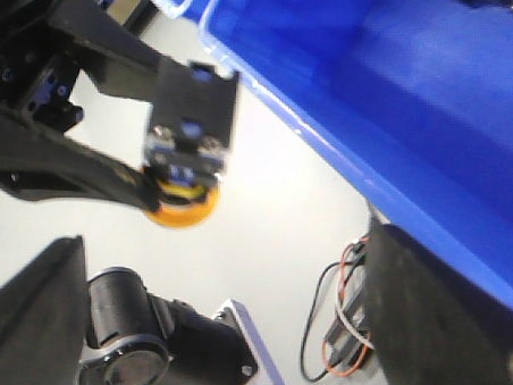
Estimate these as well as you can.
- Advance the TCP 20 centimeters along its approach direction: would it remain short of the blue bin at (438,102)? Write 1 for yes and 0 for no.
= 1
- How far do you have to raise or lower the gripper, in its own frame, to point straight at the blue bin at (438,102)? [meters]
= 0.083 down
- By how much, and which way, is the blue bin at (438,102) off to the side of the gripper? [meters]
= 0.184 to the right
